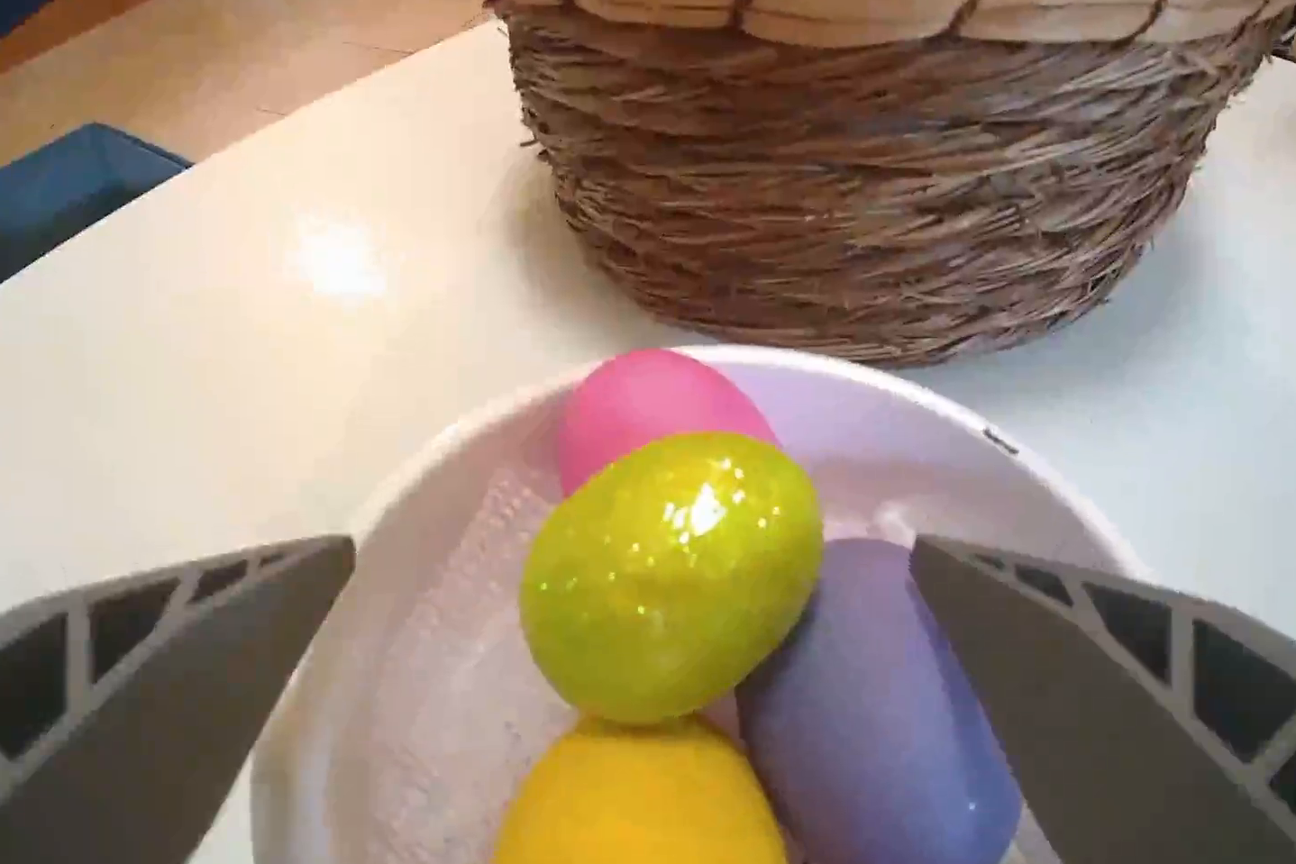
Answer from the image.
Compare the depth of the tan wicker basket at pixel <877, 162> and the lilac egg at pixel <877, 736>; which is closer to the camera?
The lilac egg.
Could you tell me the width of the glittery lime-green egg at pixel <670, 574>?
About 44 mm.
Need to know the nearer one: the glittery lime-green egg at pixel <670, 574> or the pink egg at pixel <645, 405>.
The glittery lime-green egg.
